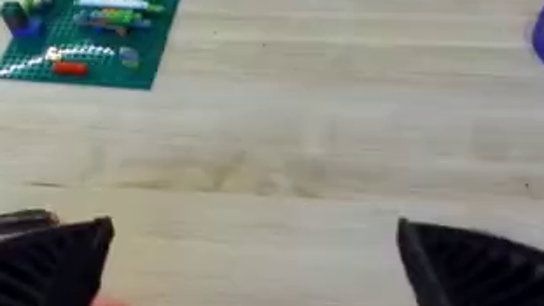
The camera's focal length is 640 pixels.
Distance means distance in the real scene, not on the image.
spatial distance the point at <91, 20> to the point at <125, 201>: 8 in.
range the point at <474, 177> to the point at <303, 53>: 8 in.
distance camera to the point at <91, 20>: 25 in.
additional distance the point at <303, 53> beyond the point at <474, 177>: 4 in.
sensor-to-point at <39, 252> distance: 6 in.
